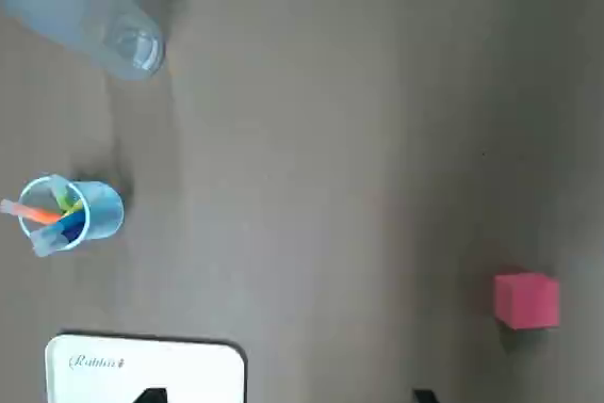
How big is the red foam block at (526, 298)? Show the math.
Actual size ≈ 7.8 cm
Endpoints: (526, 273), (526, 328)
Size in the image = 328 - 273 = 55 px
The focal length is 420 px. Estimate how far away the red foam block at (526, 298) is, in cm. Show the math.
Distance from the camera = focal length · actual size / size in the image = 420 · 7.8 / 55 = 59.6 cm
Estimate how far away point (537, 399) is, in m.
0.628
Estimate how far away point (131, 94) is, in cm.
56.2
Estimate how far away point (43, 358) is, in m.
0.634
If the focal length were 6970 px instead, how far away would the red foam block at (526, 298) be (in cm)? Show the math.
Distance from the camera = focal length · actual size / size in the image = 6970 · 7.8 / 55 = 988.5 cm
